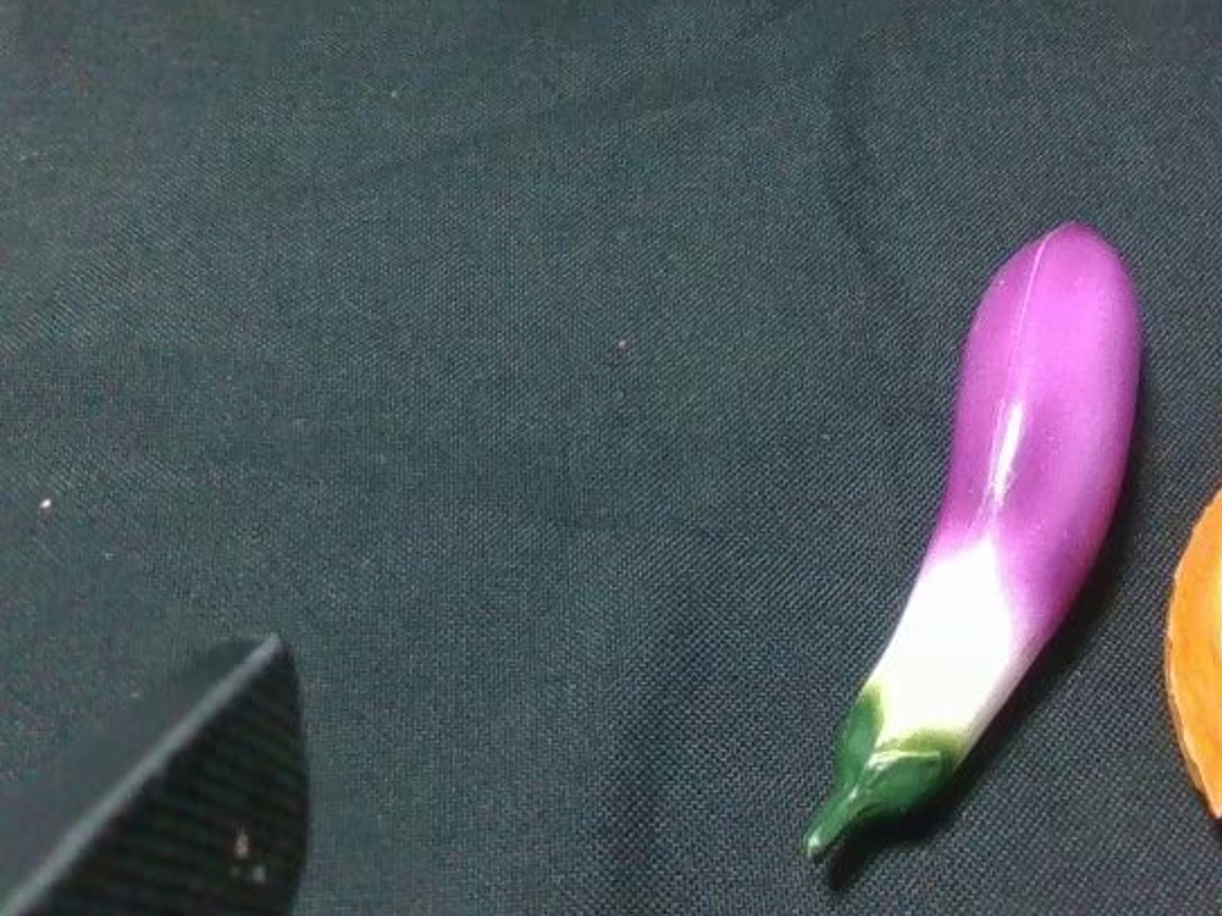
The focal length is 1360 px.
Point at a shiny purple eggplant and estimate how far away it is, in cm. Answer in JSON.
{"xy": [1052, 349], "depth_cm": 36.8}
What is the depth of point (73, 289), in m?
0.42
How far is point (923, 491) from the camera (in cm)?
39.4
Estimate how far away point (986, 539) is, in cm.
34.8
